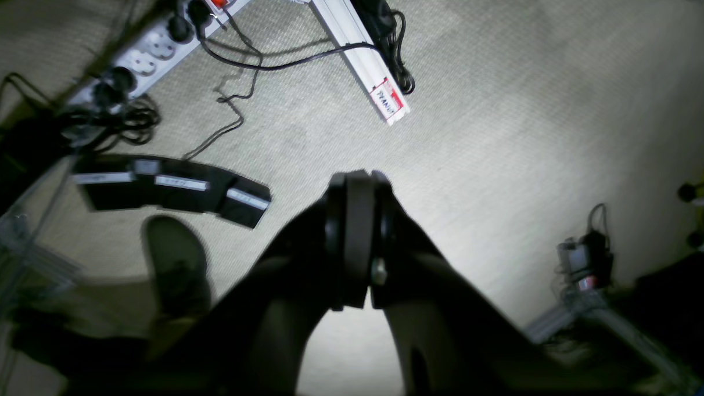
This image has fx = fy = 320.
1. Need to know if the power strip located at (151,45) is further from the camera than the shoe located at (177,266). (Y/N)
N
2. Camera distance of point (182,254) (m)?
0.799m
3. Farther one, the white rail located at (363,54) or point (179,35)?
The white rail located at (363,54)
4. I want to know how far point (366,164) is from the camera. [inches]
33.3in
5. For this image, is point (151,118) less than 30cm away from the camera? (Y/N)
N
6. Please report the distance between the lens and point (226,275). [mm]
909mm
